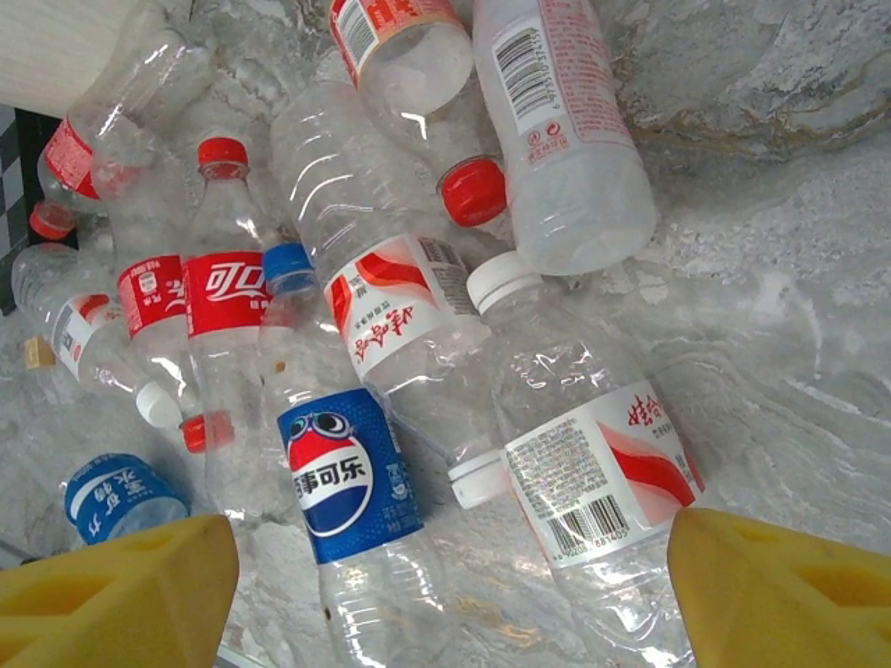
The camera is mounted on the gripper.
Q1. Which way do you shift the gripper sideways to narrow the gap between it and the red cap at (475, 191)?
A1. right

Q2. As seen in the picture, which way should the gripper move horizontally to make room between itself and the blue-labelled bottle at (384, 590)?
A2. right

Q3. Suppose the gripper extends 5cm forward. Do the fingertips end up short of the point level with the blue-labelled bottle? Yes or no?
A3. Yes

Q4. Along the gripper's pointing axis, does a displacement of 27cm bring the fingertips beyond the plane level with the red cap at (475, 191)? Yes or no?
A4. Yes

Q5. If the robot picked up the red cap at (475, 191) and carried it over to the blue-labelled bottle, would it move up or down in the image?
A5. down

